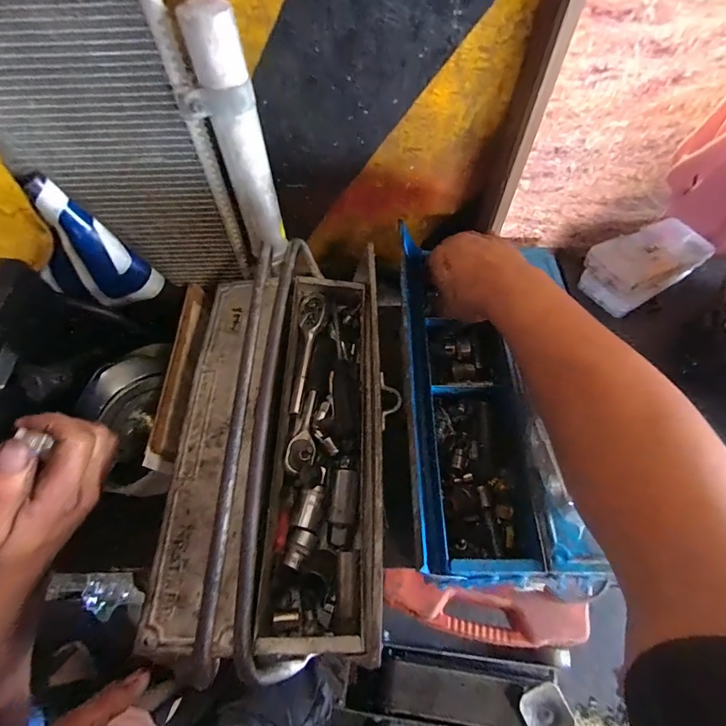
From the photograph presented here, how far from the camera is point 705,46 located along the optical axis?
1.082 feet

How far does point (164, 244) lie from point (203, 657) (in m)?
0.407

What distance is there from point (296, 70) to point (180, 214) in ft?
0.613

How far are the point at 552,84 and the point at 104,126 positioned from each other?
1.309ft

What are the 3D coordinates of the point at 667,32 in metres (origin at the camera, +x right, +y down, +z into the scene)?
(0.245, -0.266, 0.322)

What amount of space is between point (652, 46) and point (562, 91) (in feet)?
0.223

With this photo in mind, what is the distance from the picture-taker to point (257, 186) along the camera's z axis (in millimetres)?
386

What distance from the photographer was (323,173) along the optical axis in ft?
1.600

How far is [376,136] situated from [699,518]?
43.7 centimetres

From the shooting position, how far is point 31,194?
14.81 inches

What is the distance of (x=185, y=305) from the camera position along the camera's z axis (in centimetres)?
47.0

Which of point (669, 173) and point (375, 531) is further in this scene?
point (669, 173)

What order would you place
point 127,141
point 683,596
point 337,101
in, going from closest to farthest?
point 683,596 < point 127,141 < point 337,101

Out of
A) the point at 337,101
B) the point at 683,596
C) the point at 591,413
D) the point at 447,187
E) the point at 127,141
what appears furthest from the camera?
the point at 447,187

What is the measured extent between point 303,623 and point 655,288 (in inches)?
19.29

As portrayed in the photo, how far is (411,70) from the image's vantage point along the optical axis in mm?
387

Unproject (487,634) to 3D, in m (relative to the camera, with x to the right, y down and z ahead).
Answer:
(0.231, 0.505, 0.743)

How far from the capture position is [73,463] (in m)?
0.268

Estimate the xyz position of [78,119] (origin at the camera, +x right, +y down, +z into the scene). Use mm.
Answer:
(-253, -217, 356)

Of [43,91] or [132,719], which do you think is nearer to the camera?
[132,719]

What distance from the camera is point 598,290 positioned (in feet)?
1.474

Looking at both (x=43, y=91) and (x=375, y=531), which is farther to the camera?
(x=43, y=91)

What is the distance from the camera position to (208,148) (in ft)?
1.225
